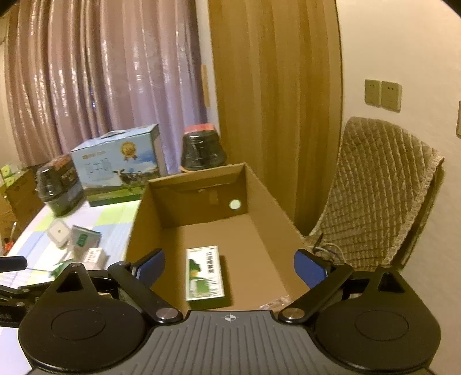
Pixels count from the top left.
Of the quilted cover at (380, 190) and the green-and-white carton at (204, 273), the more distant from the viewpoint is the quilted cover.
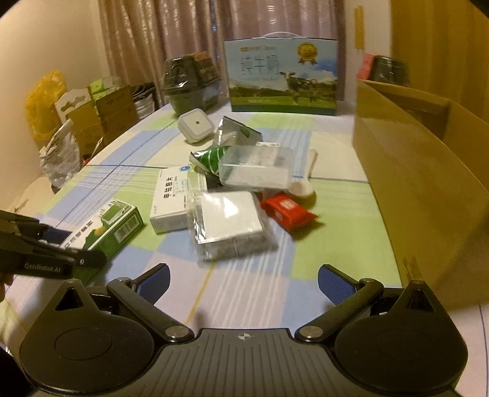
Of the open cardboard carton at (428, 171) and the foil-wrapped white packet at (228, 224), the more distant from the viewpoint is the foil-wrapped white packet.
